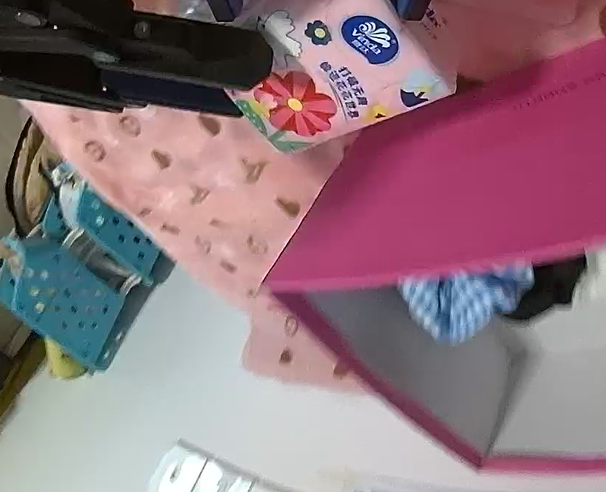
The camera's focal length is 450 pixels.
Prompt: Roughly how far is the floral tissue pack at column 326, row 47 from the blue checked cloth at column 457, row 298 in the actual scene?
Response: Approximately 112 millimeters

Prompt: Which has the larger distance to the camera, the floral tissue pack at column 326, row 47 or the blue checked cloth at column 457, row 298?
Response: The blue checked cloth

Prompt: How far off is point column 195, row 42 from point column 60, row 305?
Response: Approximately 796 millimeters

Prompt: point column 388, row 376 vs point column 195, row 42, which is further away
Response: Point column 388, row 376

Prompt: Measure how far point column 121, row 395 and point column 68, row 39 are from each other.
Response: Approximately 731 millimeters

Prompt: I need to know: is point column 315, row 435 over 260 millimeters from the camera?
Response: Yep

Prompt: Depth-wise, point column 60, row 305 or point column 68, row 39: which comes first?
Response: Point column 68, row 39

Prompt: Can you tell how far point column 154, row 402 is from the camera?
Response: Approximately 642 millimeters

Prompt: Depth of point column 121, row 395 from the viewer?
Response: Approximately 706 millimeters

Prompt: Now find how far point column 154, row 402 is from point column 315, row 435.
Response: Approximately 309 millimeters

